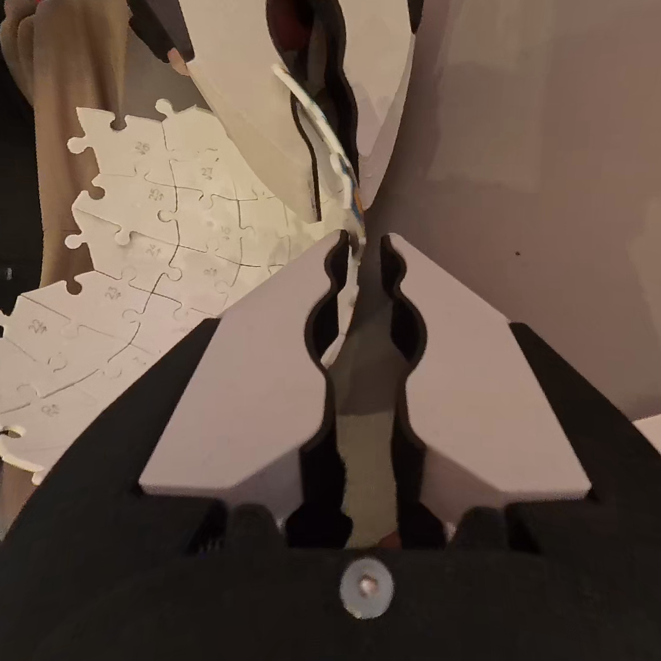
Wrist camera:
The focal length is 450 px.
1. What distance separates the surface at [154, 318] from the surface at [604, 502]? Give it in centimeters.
Around 15.7 cm
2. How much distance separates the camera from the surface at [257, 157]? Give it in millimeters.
Around 129 mm
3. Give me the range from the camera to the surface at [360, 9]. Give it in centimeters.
Around 11.8 cm
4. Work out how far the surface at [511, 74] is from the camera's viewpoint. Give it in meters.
Around 0.146 m
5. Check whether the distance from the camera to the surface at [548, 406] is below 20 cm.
Yes
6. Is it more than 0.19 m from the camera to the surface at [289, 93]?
No
